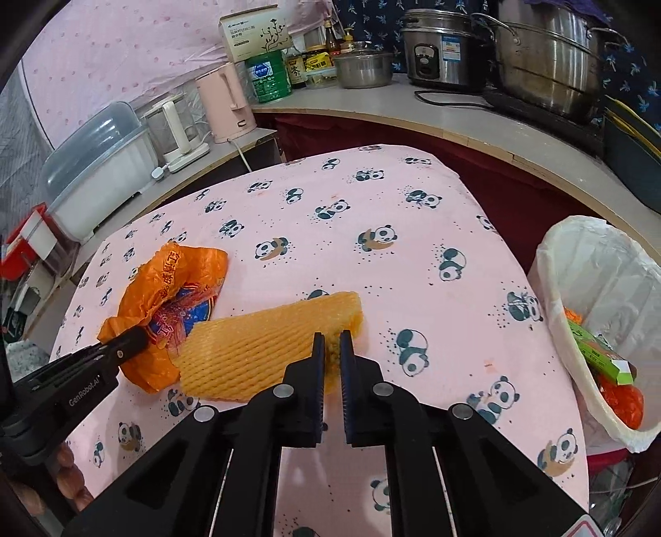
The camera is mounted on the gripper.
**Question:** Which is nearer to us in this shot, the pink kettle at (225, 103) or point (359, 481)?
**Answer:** point (359, 481)

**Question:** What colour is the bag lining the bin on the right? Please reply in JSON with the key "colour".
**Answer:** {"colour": "white"}

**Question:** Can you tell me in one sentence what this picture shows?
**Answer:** A black gripper reaches over a table with a panda-print cover toward a folded yellow cloth beside a crumpled orange wrapper, with kitchen counters holding pots and appliances behind and a lined bin to the right.

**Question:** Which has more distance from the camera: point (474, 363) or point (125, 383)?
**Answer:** point (125, 383)

